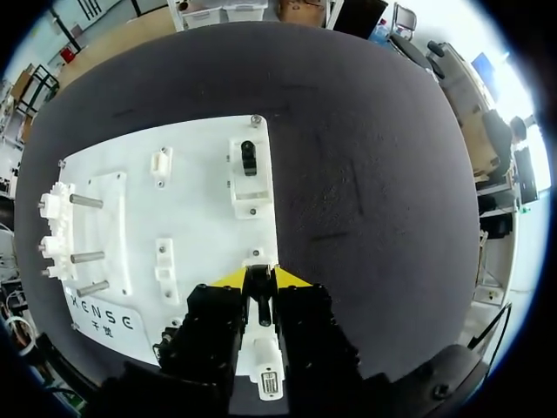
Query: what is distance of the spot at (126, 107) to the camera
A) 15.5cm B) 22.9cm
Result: A) 15.5cm
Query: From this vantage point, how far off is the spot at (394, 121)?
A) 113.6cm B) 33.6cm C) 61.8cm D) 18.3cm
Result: D) 18.3cm
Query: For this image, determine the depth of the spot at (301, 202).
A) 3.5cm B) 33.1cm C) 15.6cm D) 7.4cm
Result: C) 15.6cm
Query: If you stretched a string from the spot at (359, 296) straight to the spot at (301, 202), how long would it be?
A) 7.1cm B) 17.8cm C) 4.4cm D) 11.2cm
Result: D) 11.2cm
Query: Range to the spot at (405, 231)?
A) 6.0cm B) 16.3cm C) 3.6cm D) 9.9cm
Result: B) 16.3cm
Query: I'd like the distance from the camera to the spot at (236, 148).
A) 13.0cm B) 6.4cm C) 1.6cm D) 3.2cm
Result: A) 13.0cm
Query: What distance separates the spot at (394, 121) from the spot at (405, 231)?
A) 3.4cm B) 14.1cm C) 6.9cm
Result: B) 14.1cm
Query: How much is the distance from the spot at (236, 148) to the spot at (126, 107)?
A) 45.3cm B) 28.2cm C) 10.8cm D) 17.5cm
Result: D) 17.5cm
